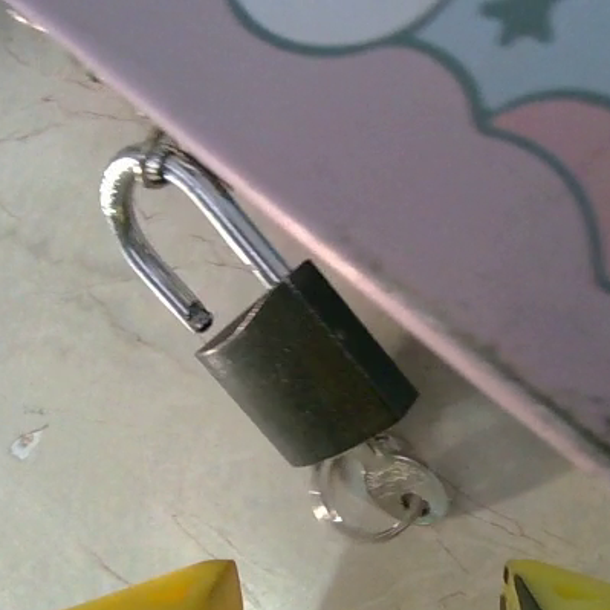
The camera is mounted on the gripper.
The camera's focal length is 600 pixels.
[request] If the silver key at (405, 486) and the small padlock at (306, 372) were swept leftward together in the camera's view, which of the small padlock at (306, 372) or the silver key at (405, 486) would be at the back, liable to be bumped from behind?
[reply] the silver key
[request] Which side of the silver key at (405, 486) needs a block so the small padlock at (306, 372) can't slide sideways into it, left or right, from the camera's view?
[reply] left
